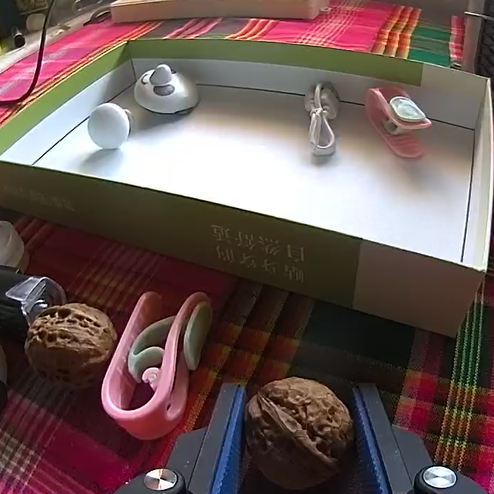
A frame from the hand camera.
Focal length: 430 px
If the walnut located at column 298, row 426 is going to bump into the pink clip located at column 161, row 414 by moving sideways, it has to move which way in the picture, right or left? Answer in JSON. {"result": "left"}
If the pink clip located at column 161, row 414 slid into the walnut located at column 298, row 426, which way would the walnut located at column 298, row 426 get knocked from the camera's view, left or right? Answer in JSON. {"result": "right"}
